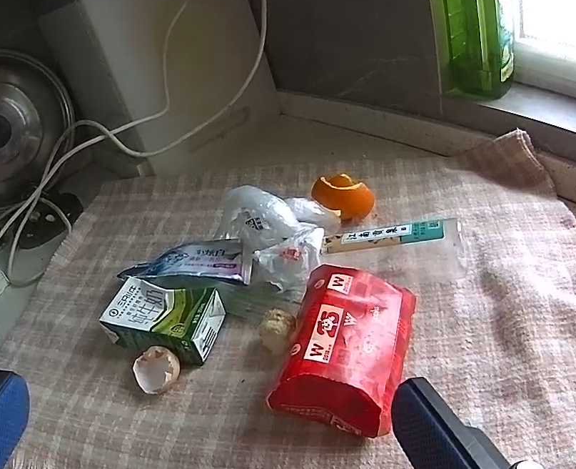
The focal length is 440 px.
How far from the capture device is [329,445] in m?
0.315

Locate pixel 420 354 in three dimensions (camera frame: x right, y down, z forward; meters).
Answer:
(0.120, 0.104, 0.368)

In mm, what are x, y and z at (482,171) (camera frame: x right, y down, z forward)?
(278, -88, 575)

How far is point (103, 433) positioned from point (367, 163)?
495mm

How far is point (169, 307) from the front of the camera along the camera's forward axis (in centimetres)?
43.8

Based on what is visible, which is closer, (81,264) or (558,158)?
(558,158)

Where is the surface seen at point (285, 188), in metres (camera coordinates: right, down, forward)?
(-0.002, -0.066, 0.634)

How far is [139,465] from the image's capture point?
0.335m

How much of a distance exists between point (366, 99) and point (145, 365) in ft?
1.777

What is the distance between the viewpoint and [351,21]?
2.072ft

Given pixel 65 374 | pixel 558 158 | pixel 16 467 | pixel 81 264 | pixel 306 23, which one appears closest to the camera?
pixel 16 467

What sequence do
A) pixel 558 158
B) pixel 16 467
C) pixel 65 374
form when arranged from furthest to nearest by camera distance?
pixel 558 158
pixel 65 374
pixel 16 467

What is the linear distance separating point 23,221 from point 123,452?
0.505 m

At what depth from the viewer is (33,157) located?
2.398ft

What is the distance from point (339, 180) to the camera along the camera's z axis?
21.08 inches

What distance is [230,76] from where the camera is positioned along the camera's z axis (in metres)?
0.744

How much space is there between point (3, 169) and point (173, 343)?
0.566m

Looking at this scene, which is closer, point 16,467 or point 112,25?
point 16,467

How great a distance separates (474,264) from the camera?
1.446 ft

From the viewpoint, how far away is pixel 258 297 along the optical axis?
45.4 centimetres

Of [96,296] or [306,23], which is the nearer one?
[96,296]

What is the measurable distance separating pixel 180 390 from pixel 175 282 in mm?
135

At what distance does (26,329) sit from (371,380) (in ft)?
1.458
